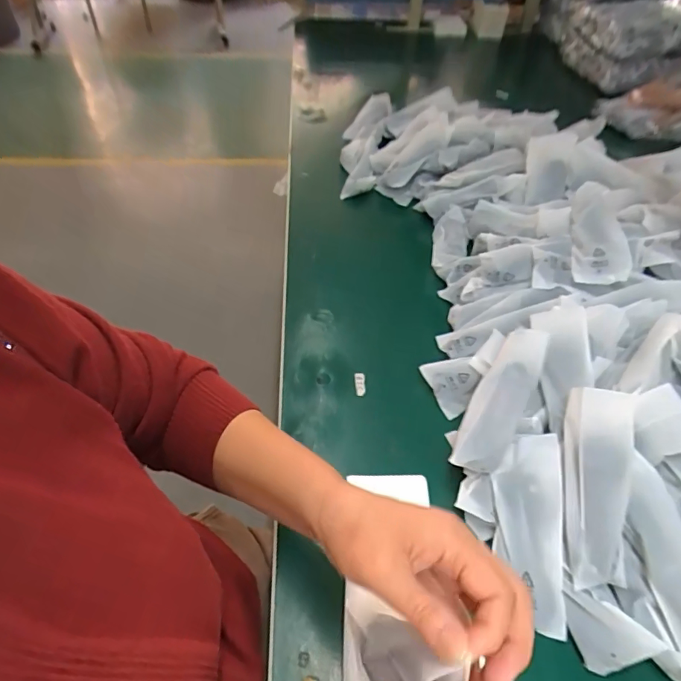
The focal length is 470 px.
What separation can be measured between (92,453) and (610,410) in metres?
0.37

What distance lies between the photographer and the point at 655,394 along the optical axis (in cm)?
38.8

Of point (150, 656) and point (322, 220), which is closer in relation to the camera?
point (150, 656)

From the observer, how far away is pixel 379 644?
295mm

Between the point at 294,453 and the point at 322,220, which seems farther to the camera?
the point at 322,220

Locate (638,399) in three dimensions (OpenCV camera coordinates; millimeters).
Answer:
(247, 49, 392)

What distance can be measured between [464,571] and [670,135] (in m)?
1.01

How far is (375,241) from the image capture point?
876 millimetres

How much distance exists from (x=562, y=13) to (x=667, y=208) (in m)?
1.42

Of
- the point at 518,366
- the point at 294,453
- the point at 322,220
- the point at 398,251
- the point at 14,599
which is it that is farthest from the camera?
the point at 322,220

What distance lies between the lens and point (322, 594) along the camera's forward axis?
0.43m

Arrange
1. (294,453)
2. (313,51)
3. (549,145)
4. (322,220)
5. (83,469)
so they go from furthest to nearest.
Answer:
(313,51)
(322,220)
(549,145)
(294,453)
(83,469)

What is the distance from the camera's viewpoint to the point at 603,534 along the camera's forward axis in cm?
36.5

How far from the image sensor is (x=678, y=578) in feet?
1.14

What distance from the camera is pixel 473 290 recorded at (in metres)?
0.58

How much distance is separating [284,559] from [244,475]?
0.15 m

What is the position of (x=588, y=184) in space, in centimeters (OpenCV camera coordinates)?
(30.2, -18.9, 57.4)

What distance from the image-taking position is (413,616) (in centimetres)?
24.4

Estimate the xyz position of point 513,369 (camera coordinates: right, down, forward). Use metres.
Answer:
(0.168, 0.028, 0.457)

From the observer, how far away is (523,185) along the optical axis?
2.274ft

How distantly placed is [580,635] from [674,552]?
94 mm

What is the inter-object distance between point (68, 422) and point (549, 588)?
364 mm

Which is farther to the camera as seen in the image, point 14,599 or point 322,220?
point 322,220
